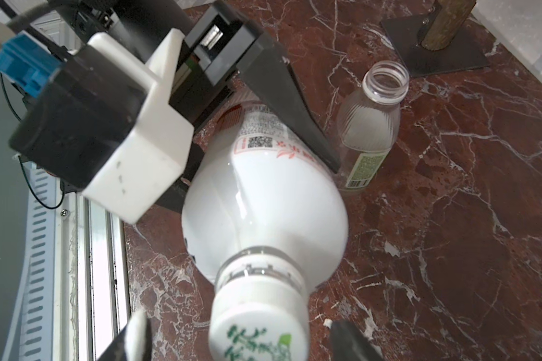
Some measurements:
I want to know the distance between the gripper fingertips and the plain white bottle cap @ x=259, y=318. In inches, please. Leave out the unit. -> 0.4
